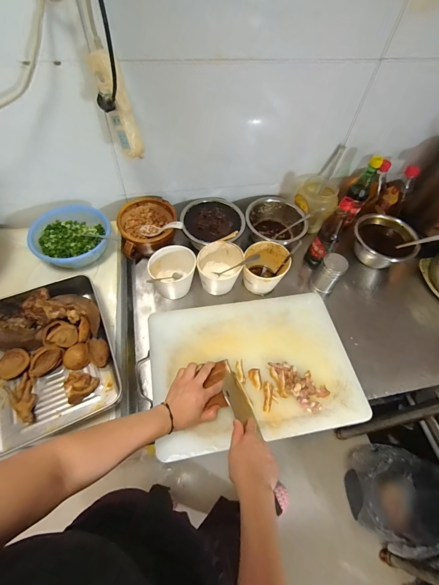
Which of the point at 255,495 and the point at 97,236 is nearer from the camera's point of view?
the point at 255,495

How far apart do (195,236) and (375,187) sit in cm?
52.5

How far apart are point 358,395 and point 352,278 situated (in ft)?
1.250

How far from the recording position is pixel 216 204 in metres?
0.813

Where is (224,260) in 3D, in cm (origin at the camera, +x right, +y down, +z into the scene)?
(1.3, -8.6, 78.4)

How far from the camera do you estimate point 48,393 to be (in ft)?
1.782

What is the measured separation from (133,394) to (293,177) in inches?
27.94

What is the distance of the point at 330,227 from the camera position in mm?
759

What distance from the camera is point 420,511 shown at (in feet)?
3.043

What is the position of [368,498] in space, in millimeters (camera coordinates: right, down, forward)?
(498, 691, 978)

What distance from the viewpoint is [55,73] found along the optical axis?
539 mm

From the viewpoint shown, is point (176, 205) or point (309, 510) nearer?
point (176, 205)

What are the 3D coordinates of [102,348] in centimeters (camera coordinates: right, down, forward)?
(-23.4, 11.1, 58.3)

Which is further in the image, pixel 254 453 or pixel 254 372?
pixel 254 372

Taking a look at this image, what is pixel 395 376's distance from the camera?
2.194ft

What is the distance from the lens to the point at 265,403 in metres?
0.598

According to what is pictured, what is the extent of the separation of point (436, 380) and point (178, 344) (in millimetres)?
606

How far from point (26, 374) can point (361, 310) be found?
0.768m

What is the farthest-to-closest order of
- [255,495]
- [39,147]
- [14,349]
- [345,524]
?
[345,524]
[39,147]
[14,349]
[255,495]

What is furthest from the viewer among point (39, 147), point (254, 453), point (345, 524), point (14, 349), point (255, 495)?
point (345, 524)

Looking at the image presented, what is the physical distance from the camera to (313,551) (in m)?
1.136

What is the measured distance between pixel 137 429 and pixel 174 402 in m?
0.098

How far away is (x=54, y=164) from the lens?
2.335ft
